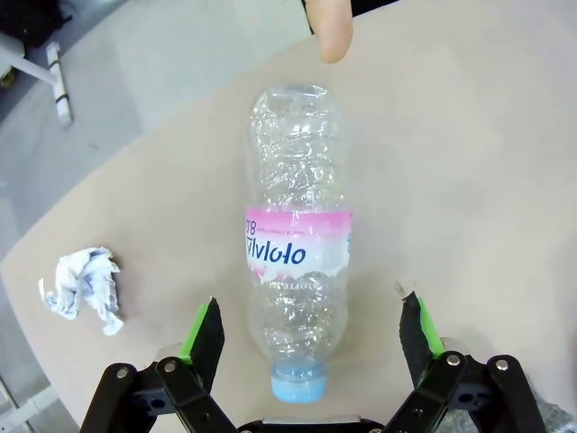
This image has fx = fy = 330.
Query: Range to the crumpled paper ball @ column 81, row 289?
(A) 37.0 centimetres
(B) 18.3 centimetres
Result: B
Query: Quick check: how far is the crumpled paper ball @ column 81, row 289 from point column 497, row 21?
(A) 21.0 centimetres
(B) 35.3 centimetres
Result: B
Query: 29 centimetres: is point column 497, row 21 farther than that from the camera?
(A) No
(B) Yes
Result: A
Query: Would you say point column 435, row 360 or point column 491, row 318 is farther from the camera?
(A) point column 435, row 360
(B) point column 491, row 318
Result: B
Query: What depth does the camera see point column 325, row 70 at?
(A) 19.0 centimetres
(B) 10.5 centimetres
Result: A
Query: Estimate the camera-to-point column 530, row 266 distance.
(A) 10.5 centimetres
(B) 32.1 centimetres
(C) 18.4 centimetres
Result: C
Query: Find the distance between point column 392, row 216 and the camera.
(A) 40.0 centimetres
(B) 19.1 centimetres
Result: B
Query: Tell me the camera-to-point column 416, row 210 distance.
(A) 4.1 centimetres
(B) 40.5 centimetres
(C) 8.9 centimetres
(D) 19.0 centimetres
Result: D
